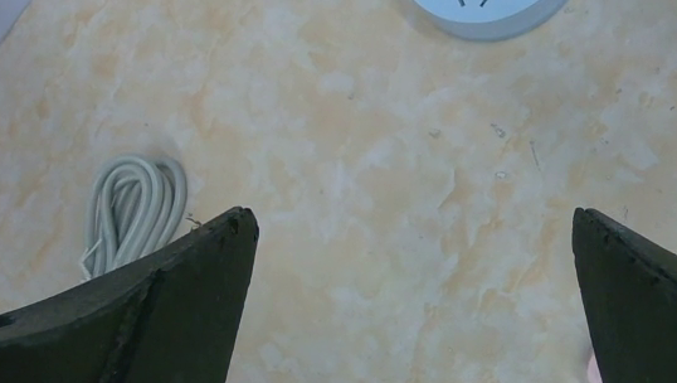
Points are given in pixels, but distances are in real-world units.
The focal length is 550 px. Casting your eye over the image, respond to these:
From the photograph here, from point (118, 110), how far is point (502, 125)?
30.0cm

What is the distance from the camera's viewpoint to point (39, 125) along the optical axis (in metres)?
0.48

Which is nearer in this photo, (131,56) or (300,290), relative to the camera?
(300,290)

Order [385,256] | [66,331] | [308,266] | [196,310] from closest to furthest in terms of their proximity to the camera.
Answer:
[66,331] → [196,310] → [385,256] → [308,266]

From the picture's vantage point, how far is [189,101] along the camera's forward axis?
410 mm

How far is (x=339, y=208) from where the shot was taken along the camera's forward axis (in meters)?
0.34

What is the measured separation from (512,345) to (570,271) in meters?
0.05

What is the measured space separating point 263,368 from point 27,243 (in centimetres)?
24.3

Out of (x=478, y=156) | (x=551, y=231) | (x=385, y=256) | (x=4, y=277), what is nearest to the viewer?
(x=551, y=231)

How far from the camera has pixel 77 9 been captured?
47.8cm

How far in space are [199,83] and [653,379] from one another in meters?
0.37

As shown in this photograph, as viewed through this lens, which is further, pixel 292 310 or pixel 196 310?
pixel 292 310

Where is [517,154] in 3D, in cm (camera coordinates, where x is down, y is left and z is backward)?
(-2.1, -10.1, -29.4)

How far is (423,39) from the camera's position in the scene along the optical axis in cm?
32.6

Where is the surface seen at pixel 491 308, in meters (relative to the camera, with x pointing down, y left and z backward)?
(0.064, -0.085, -0.296)

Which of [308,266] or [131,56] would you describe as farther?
[131,56]

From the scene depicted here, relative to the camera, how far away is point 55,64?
0.48m

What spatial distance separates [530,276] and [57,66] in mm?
418

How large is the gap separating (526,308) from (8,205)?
1.410 feet

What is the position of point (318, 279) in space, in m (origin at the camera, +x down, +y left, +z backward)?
(0.054, 0.011, -0.348)

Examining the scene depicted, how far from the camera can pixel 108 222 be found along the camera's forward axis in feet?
1.28

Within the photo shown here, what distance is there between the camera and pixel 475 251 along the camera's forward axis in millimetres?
303

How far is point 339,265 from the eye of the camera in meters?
0.34
